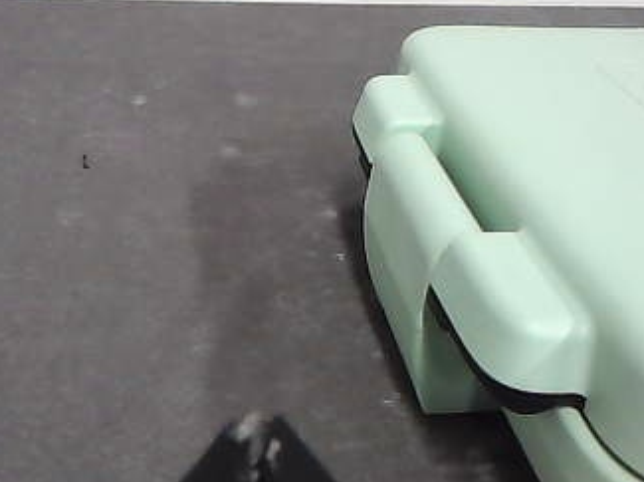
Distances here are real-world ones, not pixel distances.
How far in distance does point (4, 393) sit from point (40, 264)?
0.080 m

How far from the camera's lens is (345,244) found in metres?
0.406

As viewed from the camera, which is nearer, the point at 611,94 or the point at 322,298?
the point at 611,94

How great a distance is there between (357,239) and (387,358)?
0.085m

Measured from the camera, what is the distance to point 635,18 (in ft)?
2.430

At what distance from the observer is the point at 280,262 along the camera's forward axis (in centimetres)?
38.8

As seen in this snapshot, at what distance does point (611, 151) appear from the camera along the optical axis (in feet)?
0.993

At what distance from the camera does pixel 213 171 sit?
0.455 metres

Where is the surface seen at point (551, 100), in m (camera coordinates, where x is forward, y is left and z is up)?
(0.338, -0.084, 0.052)

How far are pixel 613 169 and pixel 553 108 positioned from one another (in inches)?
1.86

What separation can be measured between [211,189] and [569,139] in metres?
0.189

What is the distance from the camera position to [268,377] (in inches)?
12.72

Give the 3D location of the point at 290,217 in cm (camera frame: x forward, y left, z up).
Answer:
(42.2, 1.5, 1.1)

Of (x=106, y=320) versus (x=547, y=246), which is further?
(x=106, y=320)

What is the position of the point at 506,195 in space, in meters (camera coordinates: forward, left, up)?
(0.284, -0.057, 0.014)

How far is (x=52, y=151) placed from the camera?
1.503 ft

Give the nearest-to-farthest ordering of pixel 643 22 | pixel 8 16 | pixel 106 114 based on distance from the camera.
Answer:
pixel 106 114, pixel 8 16, pixel 643 22

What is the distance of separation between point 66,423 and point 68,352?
0.037 m

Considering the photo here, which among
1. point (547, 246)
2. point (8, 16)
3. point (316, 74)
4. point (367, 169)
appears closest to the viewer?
point (547, 246)

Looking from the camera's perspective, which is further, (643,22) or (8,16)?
(643,22)

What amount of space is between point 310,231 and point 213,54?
23.0cm

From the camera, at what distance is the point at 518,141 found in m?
0.304

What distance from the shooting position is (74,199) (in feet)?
1.371
